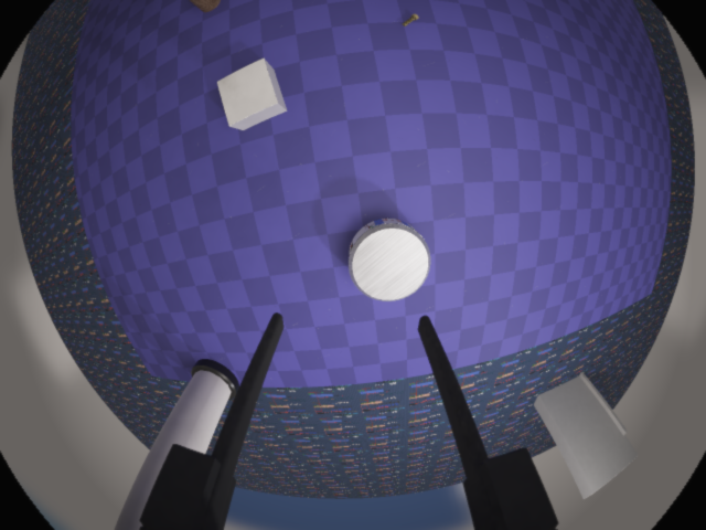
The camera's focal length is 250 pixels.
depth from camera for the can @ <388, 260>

9.5 inches

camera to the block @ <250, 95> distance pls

7.2 inches

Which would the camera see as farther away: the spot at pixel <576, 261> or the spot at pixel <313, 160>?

the spot at pixel <576, 261>

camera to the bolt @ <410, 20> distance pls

6.7 inches

